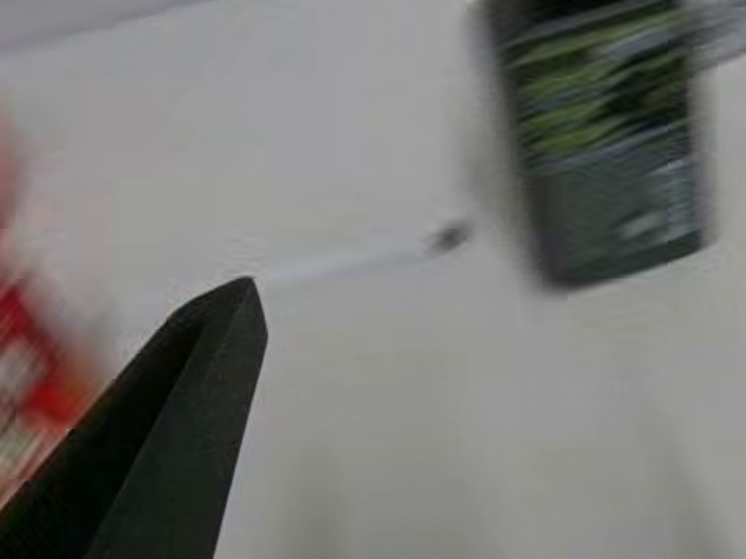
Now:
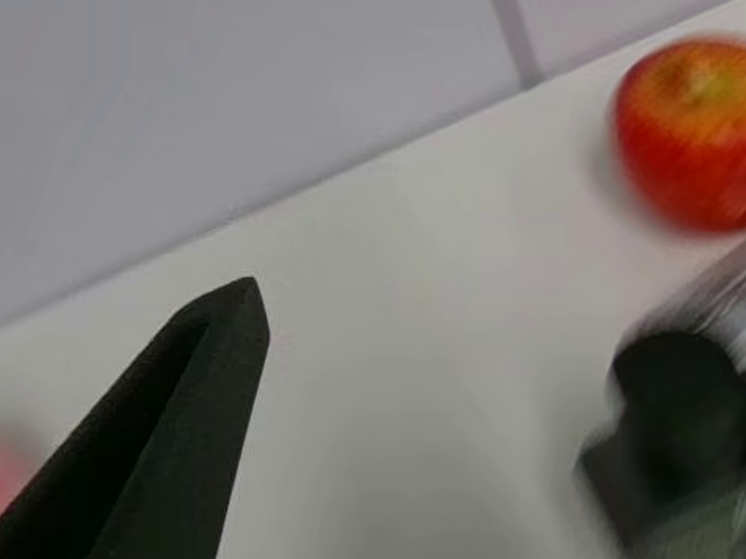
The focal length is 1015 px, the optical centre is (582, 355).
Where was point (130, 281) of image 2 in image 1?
[115, 31]
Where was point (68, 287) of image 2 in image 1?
[56, 28]
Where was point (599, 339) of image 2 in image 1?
hidden
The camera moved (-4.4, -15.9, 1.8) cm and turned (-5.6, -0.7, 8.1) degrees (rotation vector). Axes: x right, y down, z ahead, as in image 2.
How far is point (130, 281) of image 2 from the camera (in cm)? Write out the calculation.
In image 1: (115, 31)
Lens distortion: small
Corrected for the turn = (115, 31) rotated by (5.6, 0.7, -8.1) degrees = (65, -8)
Parallax in y = -8 - 281 = -289 px
Pixels from centre = -8 - 355 = -363 px
Depth = (focal length × move down - pixels from centre × move ahead) / parallax = (1015 × (-15.9) - (-363) × 1.8) / (-289) = (-16138.5 - (-653.4)) / (-289) = -15485.1 / (-289) = 53.6 cm
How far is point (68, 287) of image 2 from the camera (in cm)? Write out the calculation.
In image 1: (56, 28)
Lens distortion: small
Corrected for the turn = (56, 28) rotated by (5.6, 0.7, -8.1) degrees = (5, -2)
Parallax in y = -2 - 287 = -289 px
Pixels from centre = -2 - 355 = -357 px
Depth = (focal length × move down - pixels from centre × move ahead) / parallax = (1015 × (-15.9) - (-357) × 1.8) / (-289) = (-16138.5 - (-642.6)) / (-289) = -15495.9 / (-289) = 53.6 cm
